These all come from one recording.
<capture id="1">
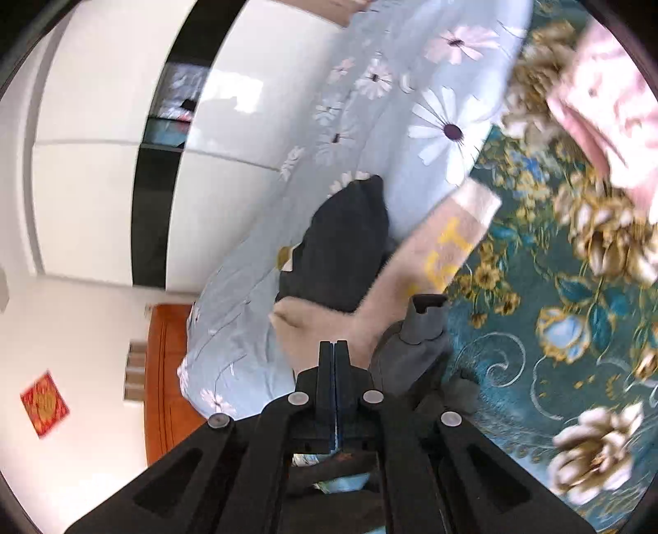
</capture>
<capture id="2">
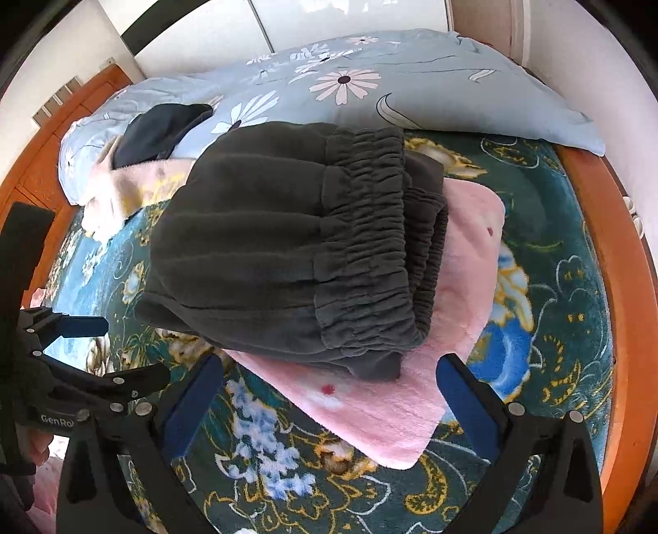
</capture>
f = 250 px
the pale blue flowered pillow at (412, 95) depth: 10.5 inches
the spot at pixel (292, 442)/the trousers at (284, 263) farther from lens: the spot at pixel (292, 442)
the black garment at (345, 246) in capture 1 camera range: 17.1 inches
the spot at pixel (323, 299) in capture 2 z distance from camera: 4.5 inches
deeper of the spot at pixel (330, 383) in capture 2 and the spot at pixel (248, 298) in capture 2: the spot at pixel (330, 383) in capture 2
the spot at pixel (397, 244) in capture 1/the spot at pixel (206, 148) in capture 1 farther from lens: the spot at pixel (206, 148) in capture 1
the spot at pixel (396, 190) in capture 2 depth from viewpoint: 4.4 inches
